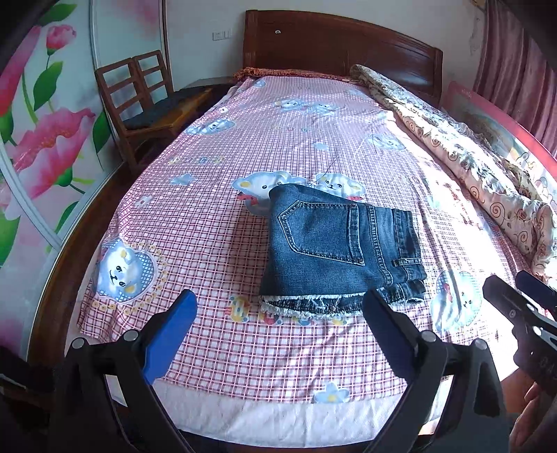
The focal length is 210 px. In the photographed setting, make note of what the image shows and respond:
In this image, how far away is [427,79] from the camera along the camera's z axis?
4.005ft

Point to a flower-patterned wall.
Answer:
(38, 139)

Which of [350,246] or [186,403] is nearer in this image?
[186,403]

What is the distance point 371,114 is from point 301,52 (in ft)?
3.287

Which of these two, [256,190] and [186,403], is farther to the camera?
[256,190]

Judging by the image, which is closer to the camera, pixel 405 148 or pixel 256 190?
pixel 256 190

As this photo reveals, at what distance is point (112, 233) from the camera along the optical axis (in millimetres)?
362

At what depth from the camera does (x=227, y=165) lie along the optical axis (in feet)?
1.709

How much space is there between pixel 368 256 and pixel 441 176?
21.31 inches

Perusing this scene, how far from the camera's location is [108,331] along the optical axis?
0.782 feet

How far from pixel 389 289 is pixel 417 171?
0.489 meters

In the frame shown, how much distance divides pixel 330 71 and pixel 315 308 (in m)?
1.849

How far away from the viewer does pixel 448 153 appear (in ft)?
1.947

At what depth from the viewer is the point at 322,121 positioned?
0.744 meters

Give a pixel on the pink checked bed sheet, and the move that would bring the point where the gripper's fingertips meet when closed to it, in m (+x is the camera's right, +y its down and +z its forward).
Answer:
[209,227], offset (-0.129, -0.048, 0.264)

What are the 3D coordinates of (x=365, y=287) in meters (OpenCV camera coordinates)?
(0.126, 0.077, 0.286)

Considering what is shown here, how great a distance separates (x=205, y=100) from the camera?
46.46 inches

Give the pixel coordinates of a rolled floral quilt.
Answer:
[470, 164]

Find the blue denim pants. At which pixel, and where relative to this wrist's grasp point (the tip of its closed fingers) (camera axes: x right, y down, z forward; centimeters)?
[338, 247], offset (9.6, -1.3, 19.9)

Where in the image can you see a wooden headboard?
(341, 45)

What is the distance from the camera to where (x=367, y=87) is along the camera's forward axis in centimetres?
109.7

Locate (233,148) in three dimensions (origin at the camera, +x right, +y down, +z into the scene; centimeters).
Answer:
(-12.9, -25.0, 58.3)
